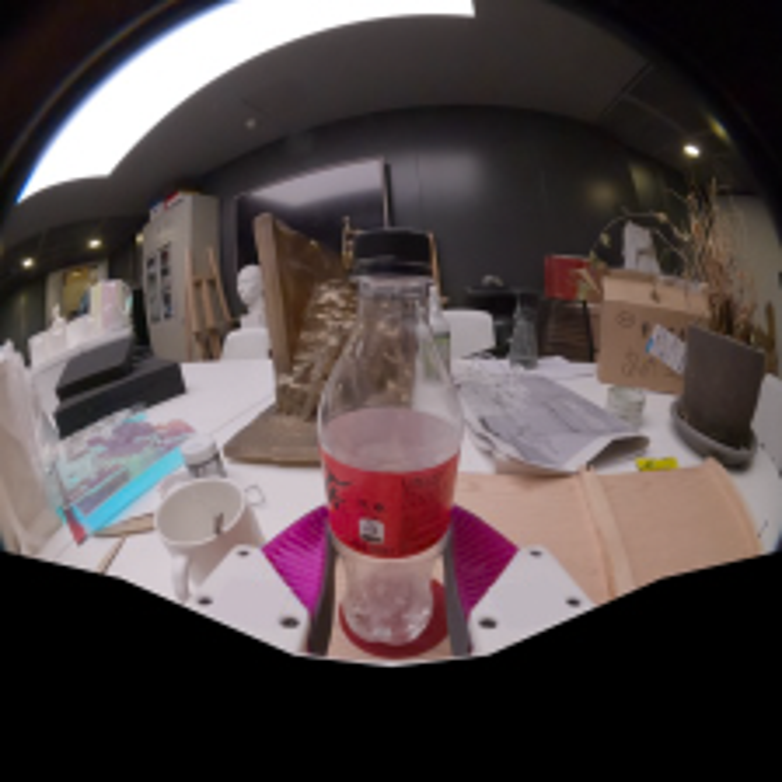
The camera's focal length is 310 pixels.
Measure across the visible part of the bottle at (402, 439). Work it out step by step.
True span: about 4.5 cm
Endpoints: (322, 439), (459, 439)
Span in pixels = 459 - 322 = 137 px
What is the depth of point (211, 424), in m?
0.567
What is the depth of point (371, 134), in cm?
191.3
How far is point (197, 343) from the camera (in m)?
2.306
